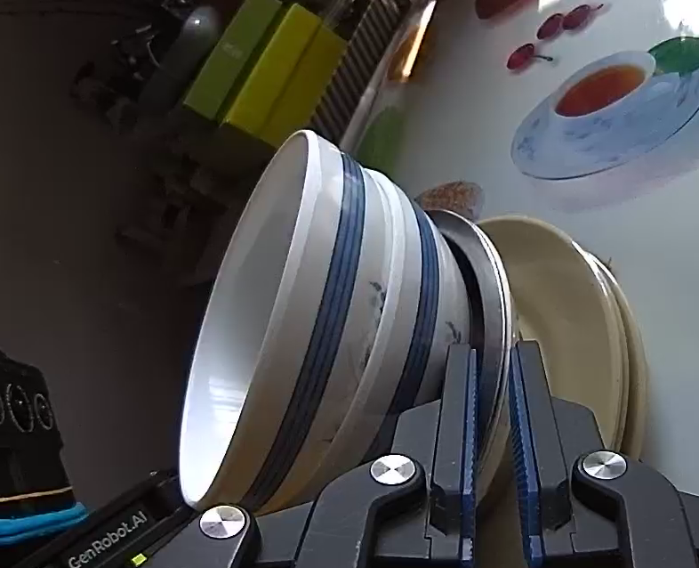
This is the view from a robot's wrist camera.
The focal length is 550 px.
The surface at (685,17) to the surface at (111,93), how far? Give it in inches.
roughly 42.2 inches
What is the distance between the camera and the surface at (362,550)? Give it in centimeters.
Roughly 6.7 centimeters.
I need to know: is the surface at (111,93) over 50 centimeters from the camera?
yes
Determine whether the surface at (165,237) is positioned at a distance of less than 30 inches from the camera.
no
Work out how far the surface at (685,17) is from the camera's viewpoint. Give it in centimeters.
Looks like 18.3 centimeters.
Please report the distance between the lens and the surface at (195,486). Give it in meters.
Estimated at 0.155 meters.
